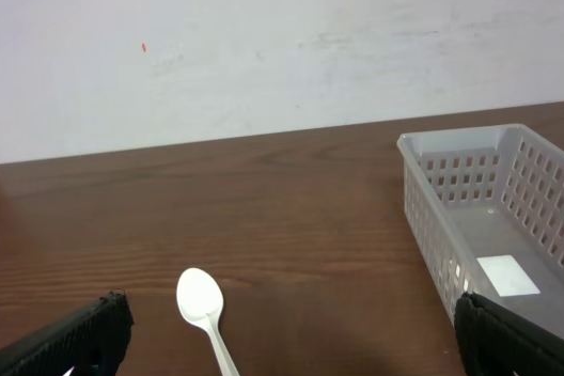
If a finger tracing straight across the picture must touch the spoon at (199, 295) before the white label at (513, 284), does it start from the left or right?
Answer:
left
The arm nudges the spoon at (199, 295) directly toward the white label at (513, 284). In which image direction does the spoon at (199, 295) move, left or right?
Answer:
right
